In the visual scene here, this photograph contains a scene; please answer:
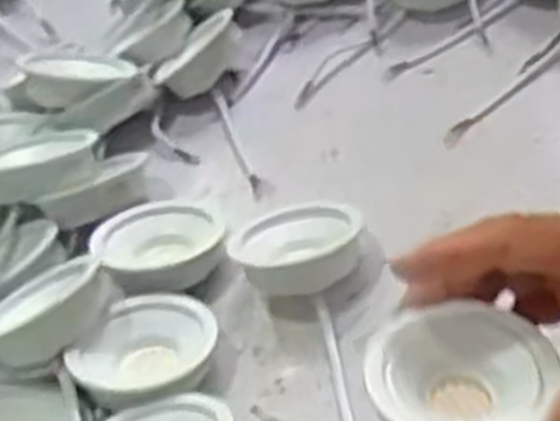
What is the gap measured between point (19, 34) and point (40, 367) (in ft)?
1.355

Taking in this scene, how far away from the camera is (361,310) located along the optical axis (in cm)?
53.9

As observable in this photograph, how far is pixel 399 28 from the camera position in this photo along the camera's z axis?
0.715 m

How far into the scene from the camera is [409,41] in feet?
2.303

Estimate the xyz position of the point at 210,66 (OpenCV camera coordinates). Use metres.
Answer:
(-0.043, -0.097, 0.721)

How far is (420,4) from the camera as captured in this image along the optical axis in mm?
712

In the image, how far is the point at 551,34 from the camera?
64.7cm

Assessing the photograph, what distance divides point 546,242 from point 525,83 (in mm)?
293

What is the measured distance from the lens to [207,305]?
0.562m

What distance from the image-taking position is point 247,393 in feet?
1.735

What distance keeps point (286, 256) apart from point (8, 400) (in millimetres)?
152

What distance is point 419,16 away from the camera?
71.3cm

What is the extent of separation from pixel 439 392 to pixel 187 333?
0.203 metres

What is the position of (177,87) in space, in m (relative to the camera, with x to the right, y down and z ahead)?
(-0.065, -0.082, 0.722)

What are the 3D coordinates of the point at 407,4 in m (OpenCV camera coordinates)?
(0.091, -0.145, 0.723)

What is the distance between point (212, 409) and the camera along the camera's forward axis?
50.0 centimetres
